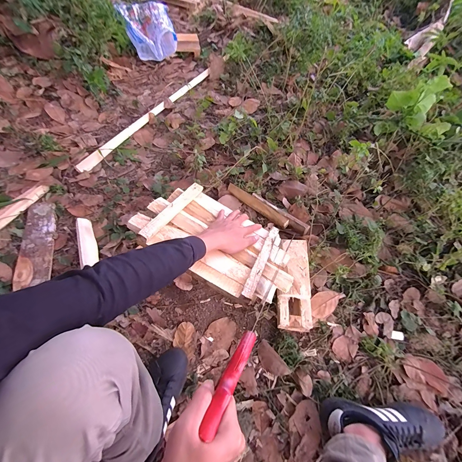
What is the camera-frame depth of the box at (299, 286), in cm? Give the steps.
Opposite edges: (291, 240), (295, 331)
Actual span across the line of sight ≈ 27.8 cm
Span in pixels = √((295 − 291)² + (331 − 240)²) = 91 px
Focal length ≈ 250 px
Depth = focal length × actual span ÷ span in pixels = 250 × 27.8 ÷ 91 = 76.4 cm
